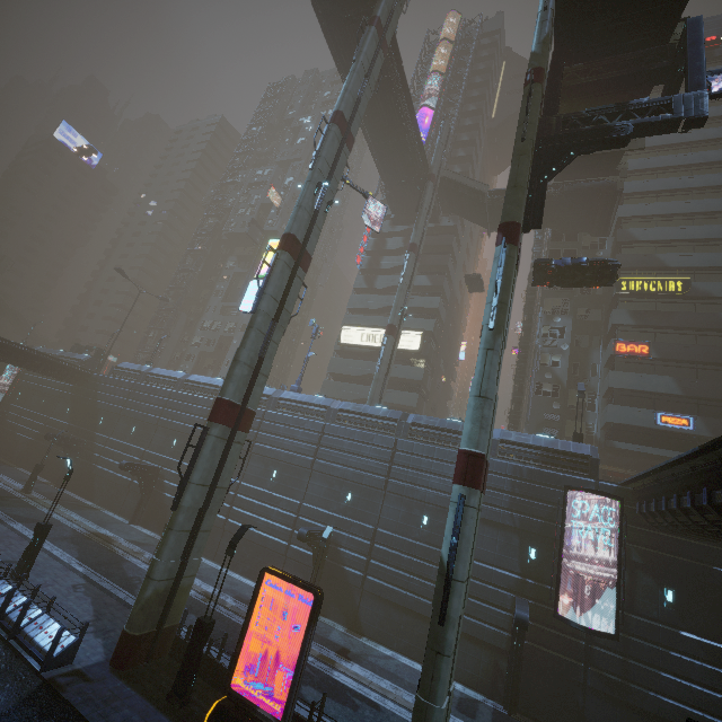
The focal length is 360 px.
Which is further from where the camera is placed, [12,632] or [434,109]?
[434,109]

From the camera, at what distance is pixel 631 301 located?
107 feet

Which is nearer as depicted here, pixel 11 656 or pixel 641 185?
pixel 11 656

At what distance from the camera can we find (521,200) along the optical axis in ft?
47.2

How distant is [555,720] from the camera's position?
56.9ft

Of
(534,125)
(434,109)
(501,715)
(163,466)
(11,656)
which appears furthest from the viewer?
(434,109)

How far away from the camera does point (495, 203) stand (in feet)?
122

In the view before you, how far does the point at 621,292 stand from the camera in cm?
3266

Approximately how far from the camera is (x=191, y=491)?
48.2 feet

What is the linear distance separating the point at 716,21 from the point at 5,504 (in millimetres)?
83349

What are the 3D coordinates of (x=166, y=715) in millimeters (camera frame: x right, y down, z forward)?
(-6195, 11295, 11492)

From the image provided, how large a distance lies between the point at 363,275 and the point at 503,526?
34.9 meters

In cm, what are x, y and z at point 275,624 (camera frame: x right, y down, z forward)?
(-470, 1455, 1994)

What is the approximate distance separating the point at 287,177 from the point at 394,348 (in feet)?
150

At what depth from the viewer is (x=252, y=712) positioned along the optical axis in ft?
35.6

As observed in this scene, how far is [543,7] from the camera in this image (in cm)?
1834

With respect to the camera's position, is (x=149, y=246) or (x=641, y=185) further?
(x=149, y=246)

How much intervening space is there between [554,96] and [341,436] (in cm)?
2344

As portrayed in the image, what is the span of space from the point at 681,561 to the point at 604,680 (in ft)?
22.4

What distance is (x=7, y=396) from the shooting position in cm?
4691

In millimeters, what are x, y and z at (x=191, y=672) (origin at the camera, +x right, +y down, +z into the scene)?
(-5739, 10544, 12203)

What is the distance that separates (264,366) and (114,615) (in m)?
13.0

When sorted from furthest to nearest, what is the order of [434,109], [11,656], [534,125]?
1. [434,109]
2. [534,125]
3. [11,656]
